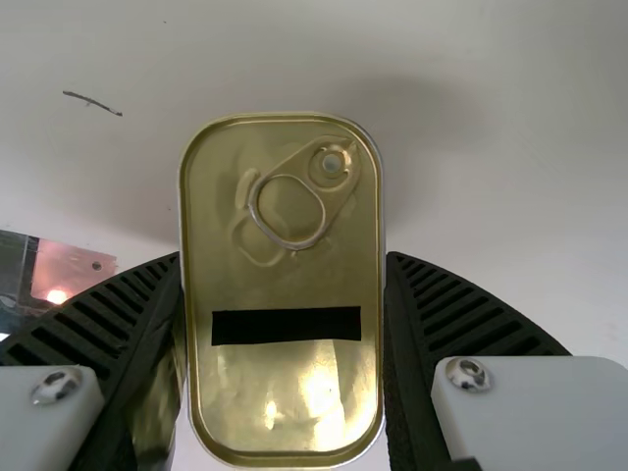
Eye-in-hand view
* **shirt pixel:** not in frame
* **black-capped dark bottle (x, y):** not in view
* **gold tin (x, y):** (283, 284)
* **the spot at (444, 234) distance from lens (cm):** 16.0
* **est. distance the spot at (234, 340) to the spot at (280, 393) (cm):** 2.0
